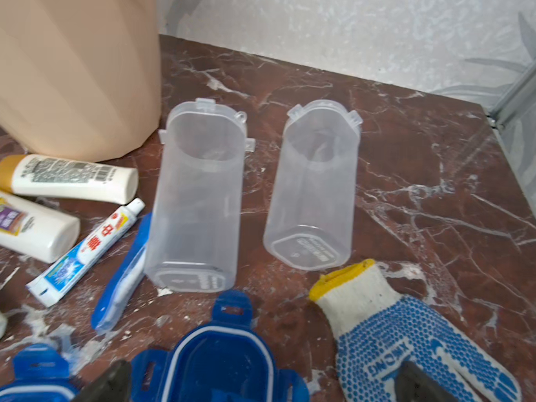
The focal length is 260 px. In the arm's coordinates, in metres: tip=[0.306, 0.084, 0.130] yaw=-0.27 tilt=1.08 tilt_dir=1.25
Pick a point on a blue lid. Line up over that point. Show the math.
Blue lid: at (219, 391)
Where the gripper would land: (246, 397)
Error right in the picture ≈ -0.019 m
Error up in the picture ≈ 0.003 m
Picture right, in the arm's axes = (cos(yaw), sin(yaw)) = (cos(-0.27), sin(-0.27)) = (0.964, -0.267)
Picture up, in the arm's axes = (-sin(yaw), cos(yaw)) = (0.267, 0.964)
Move = error right · picture right + error up · picture up = -0.019 · (0.964, -0.267) + 0.003 · (0.267, 0.964) = (-0.018, 0.008) m
Target = tip + move = (0.306, 0.084) + (-0.018, 0.008) = (0.288, 0.092) m
Distance to move = √((-0.018)² + 0.008²) = 0.01970 m
Lined up before moving (within 0.02 m)? 0.01970 < 0.02, so yes
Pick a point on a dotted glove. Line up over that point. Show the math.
Dotted glove: at (402, 338)
Where the gripper would land: (246, 397)
Error right in the picture ≈ 0.133 m
Error up in the picture ≈ 0.042 m
Picture right, in the arm's axes = (cos(yaw), sin(yaw)) = (cos(-0.27), sin(-0.27)) = (0.964, -0.267)
Picture up, in the arm's axes = (-sin(yaw), cos(yaw)) = (0.267, 0.964)
Move = error right · picture right + error up · picture up = 0.133 · (0.964, -0.267) + 0.042 · (0.267, 0.964) = (0.139, 0.005) m
Target = tip + move = (0.306, 0.084) + (0.139, 0.005) = (0.445, 0.089) m
Distance to move = √(0.139² + 0.005²) = 0.139 m
Lined up before moving (within 0.02 m)? 0.139 ≥ 0.02, so no
